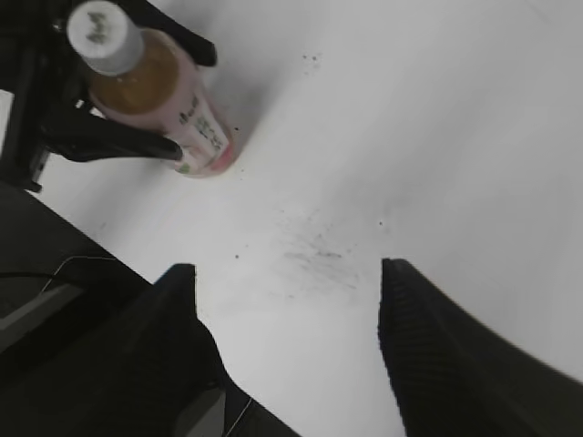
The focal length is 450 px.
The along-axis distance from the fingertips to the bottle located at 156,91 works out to fifteen centimetres.
